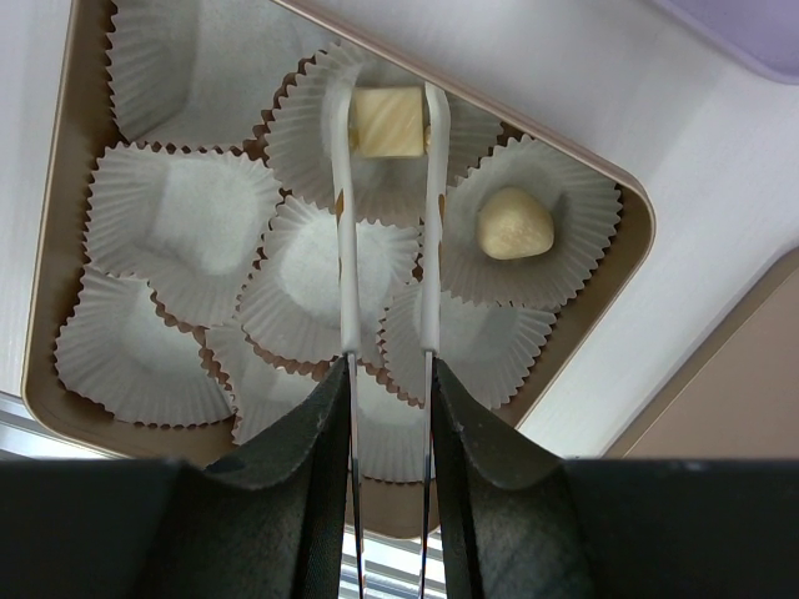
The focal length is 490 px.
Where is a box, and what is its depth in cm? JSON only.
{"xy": [84, 124], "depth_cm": 15.5}
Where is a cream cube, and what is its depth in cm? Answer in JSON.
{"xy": [390, 112], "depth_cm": 16.5}
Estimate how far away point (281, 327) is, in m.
0.217
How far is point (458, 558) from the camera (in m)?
0.085
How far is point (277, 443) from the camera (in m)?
0.086
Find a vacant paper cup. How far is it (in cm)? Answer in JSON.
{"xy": [120, 358], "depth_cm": 22.6}
